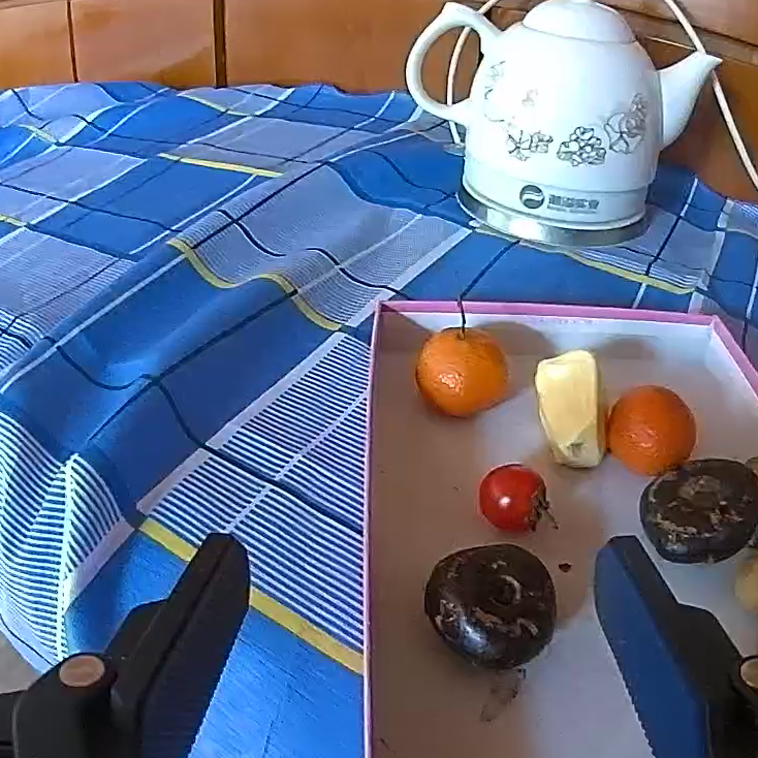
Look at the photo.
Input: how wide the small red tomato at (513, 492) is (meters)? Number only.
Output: 0.025
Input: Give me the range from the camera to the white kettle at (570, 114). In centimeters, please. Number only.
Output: 39.2
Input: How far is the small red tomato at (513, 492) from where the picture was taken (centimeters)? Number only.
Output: 23.0
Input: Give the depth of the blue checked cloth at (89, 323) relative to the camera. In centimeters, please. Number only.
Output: 31.5
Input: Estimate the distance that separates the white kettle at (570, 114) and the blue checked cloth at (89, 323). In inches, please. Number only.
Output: 12.9
